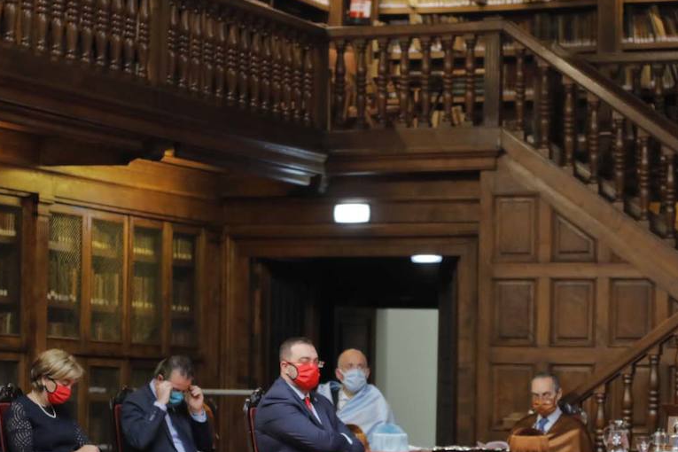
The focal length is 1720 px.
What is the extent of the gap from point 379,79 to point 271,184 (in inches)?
40.4

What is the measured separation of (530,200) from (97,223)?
263 cm

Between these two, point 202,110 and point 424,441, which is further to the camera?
point 424,441

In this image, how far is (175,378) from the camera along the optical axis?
8.46 m

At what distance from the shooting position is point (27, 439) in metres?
7.61

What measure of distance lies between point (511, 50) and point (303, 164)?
148 centimetres

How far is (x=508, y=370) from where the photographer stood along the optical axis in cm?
1043

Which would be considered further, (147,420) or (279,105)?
(279,105)

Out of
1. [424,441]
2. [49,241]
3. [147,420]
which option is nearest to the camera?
[147,420]

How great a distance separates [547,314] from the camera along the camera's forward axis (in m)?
10.4

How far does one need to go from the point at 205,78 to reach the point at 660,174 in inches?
109

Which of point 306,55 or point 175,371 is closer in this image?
point 175,371

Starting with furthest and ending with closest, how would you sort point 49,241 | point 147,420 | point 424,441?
1. point 424,441
2. point 49,241
3. point 147,420

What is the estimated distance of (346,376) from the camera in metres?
9.07

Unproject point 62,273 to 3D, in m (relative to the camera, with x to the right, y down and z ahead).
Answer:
(-1.63, 0.28, 10.21)

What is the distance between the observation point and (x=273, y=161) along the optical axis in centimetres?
1041

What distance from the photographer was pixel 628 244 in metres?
10.2

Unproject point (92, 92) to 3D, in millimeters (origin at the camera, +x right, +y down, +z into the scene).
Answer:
(-1256, -679, 8874)

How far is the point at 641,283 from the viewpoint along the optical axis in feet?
33.3

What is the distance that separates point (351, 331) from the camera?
13.0m

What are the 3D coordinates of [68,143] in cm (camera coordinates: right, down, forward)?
(-151, -46, 969)

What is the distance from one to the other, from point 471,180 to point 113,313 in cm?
236

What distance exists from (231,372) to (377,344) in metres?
3.61
